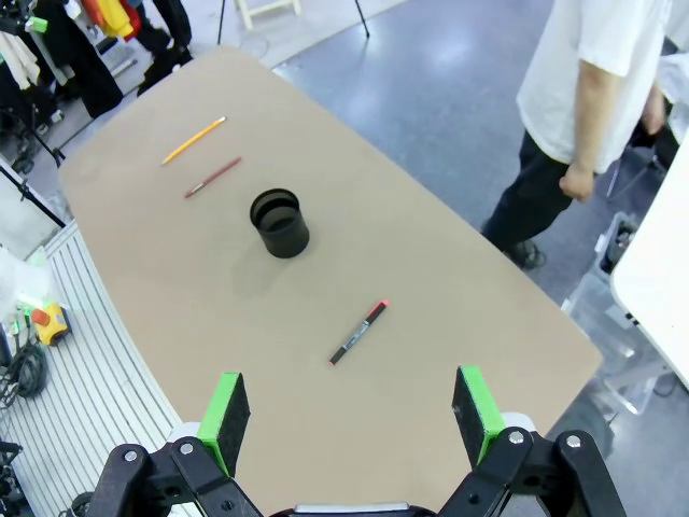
From the camera's point of view, is the surface at (136, 211) or the red-and-black pen at (359, 333) farther away?
Answer:
The surface at (136, 211).
what is distance of the surface at (516, 434) to the camera
Give it in centimetres. Roughly is fine. Don't use digits.
Answer:
Nine centimetres.
What's the 3D distance the red-and-black pen at (359, 333) to the surface at (411, 303) in centimetres? Roughly is fine. Don't use digits.
Answer:
Ten centimetres.
the surface at (186, 407) vs the surface at (415, 108), which is further away
Answer:
The surface at (415, 108).
